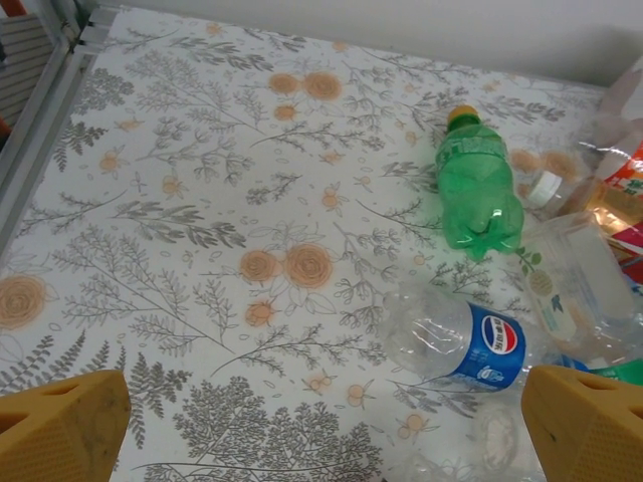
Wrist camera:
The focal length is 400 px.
* **grip width for the green bottle (centimeters):** 6.0
* **the green bottle camera depth (centimeters):** 31.4
